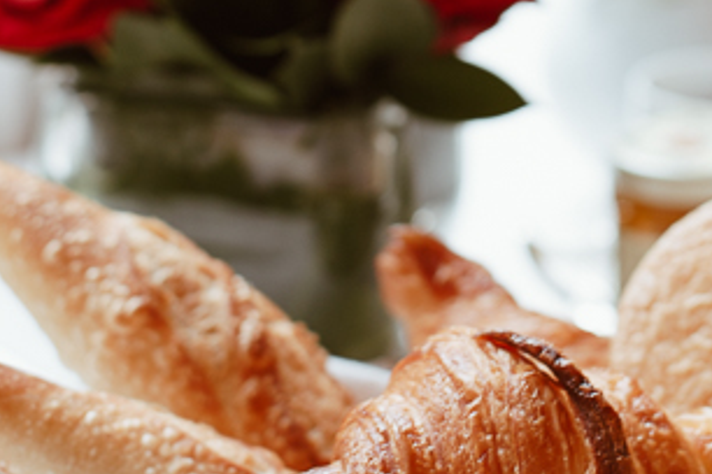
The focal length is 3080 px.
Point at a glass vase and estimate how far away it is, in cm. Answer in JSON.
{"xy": [250, 194], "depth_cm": 106.7}
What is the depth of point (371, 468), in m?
0.78
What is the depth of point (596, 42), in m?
1.23
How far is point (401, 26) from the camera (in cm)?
104.1
